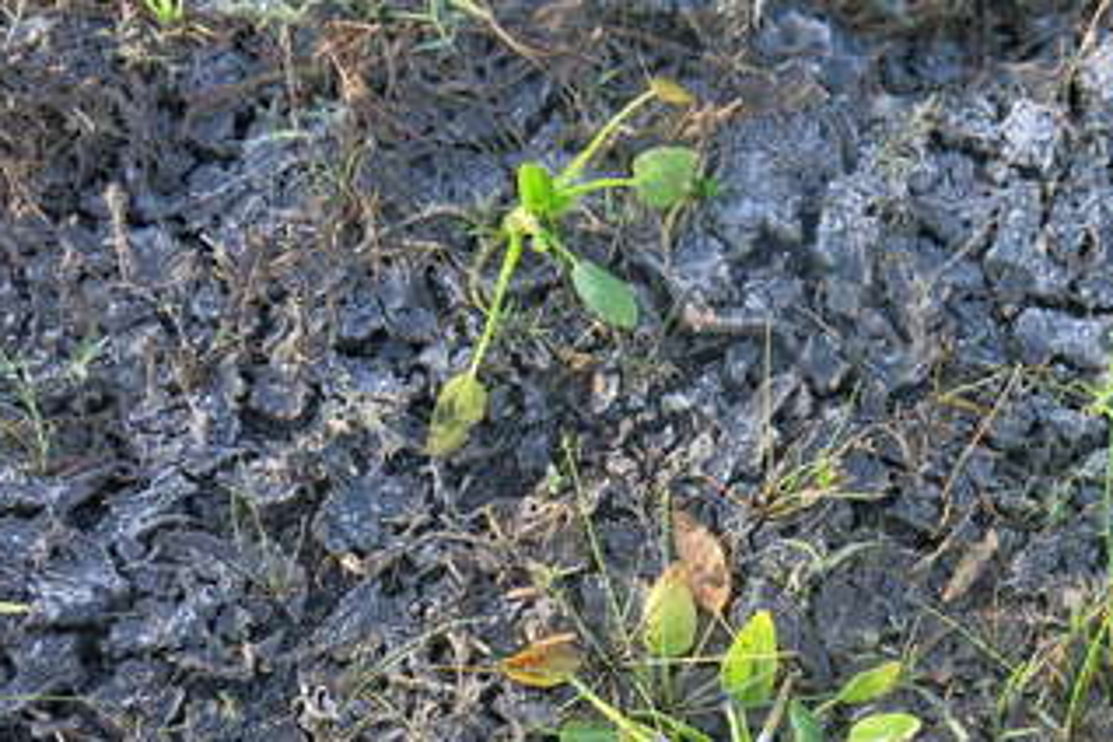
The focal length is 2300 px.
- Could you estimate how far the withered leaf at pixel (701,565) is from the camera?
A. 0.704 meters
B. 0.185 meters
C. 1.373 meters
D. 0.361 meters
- A.
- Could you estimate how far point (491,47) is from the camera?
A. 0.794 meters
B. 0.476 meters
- A.
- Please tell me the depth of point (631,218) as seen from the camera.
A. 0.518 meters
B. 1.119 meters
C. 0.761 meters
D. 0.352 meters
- C.
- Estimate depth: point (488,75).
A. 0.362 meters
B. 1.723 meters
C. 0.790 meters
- C.
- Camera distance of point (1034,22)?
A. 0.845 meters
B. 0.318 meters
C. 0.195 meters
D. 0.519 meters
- A.
